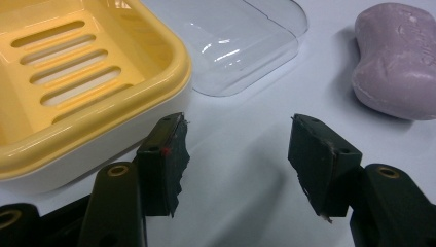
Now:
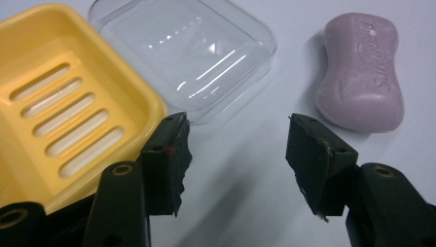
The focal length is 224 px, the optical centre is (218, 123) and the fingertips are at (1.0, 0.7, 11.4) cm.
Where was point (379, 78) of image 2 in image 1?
[427, 58]
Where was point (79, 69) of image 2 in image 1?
[94, 27]
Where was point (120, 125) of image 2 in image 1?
[131, 82]
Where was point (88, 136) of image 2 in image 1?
[93, 91]
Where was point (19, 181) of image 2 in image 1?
[3, 127]
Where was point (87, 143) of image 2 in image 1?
[91, 98]
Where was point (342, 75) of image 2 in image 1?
[384, 52]
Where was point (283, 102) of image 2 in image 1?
[312, 85]
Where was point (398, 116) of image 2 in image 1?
out of view
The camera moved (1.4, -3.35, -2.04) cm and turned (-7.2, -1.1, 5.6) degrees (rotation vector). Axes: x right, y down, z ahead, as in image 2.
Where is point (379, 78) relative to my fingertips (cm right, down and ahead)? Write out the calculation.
Match in image 1: (427, 58)
Lens distortion: small
Corrected for the turn = (427, 58) rotated by (7.2, 1.1, -5.6) degrees = (437, 2)
Parallax in y = 2 - 78 = -76 px
Pixels from centre = 2 - 123 = -121 px
Depth = (focal length * move down - pixels from centre * move ahead) / parallax = (224 * (-3.35) - (-121) * (-2.04)) / (-76) = (-750.4 - 246.84) / (-76) = -997.24 / (-76) = 13.1 cm
Right of the camera: about 9.6 cm
Down from the camera: about -2.7 cm
From the fingertips = (right, down, depth) - fingertips = (9.6, -2.7, 13.1) - (1.0, 0.7, 11.4) = (8.6, -3.4, 1.7) cm
If I closed now, would that point be between the fingertips? no
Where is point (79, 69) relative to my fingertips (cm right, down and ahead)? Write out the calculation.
Match in image 1: (94, 27)
Lens distortion: small
Corrected for the turn = (94, 27) rotated by (7.2, 1.1, -5.6) degrees = (82, 6)
Parallax in y = 6 - 69 = -63 px
Pixels from centre = 6 - 123 = -117 px
Depth = (focal length * move down - pixels from centre * move ahead) / parallax = (224 * (-3.35) - (-117) * (-2.04)) / (-63) = (-750.4 - 238.68) / (-63) = -989.08 / (-63) = 15.7 cm
Right of the camera = (x - centre x) * depth / focal length = (79 - 218) * 15.7 / 224 = -9.7 cm
Down from the camera = (y - centre y) * depth / focal length = (69 - 123) * 15.7 / 224 = -3.8 cm
From the fingertips = (right, down, depth) - fingertips = (-9.7, -3.8, 15.7) - (1.0, 0.7, 11.4) = (-10.7, -4.5, 4.3) cm
If I closed now, would that point be between the fingertips? no
